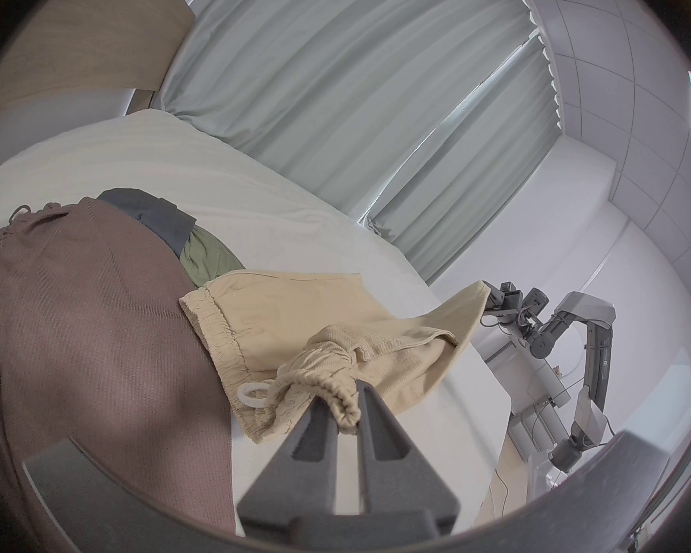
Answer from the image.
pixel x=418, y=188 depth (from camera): 1.39 metres.
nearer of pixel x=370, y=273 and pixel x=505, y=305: Pixel x=505, y=305.
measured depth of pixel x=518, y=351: 1.81 metres.
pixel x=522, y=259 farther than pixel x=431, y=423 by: 1.44 metres.
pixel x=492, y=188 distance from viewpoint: 1.61 metres.
